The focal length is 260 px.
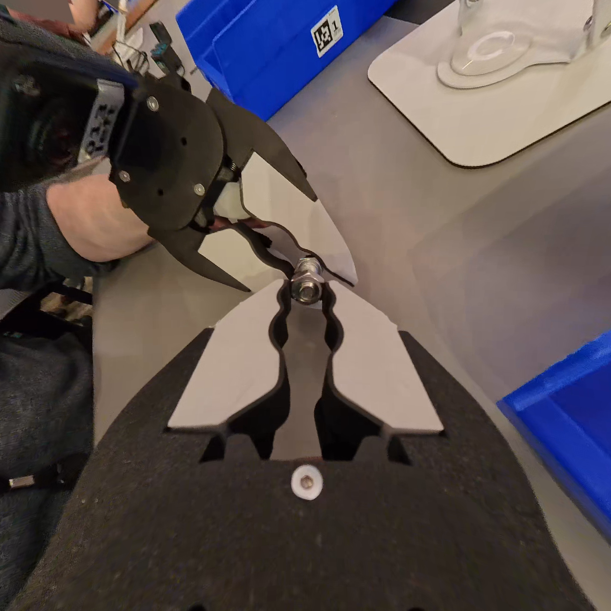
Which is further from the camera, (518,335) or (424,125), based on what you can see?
(424,125)

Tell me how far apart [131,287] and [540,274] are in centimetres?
44.2

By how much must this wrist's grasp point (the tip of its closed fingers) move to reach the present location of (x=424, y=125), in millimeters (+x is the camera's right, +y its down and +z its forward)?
(113, -161, 103)

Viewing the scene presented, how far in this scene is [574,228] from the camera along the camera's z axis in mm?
169

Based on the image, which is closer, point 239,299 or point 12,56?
point 12,56

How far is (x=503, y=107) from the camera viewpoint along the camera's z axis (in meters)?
0.22

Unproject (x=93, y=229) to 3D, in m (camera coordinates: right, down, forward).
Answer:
(-0.246, -0.088, 0.297)

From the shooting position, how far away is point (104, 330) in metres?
0.35

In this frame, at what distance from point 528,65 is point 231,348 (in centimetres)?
33.1

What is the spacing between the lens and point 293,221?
0.14m

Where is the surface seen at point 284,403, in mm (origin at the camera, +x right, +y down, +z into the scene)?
(-6, 29, 77)

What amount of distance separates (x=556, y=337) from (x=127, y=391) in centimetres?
38.5

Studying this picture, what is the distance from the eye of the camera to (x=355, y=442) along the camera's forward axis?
0.07 metres

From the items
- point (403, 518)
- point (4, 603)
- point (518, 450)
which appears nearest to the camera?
point (403, 518)

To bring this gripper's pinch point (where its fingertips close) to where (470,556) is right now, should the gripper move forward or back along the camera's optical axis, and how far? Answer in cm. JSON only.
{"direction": "back", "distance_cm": 10.2}

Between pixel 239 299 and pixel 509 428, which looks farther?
pixel 239 299

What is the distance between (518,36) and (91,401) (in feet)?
1.88

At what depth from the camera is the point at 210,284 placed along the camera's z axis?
295 millimetres

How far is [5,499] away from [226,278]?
265 mm

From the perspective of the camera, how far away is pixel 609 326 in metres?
0.14

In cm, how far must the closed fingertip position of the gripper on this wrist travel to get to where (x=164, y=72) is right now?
102.4

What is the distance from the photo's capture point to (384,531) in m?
0.04

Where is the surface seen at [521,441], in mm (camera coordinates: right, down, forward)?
(121, 76, 144)

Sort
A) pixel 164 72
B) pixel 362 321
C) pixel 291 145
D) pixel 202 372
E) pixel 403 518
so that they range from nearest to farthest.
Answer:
1. pixel 403 518
2. pixel 202 372
3. pixel 362 321
4. pixel 291 145
5. pixel 164 72

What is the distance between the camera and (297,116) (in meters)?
0.34

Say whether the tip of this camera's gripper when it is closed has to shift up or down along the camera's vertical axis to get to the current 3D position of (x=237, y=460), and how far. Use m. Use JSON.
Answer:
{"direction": "down", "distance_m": 0.044}

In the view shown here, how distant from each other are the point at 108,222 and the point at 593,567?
1.480ft
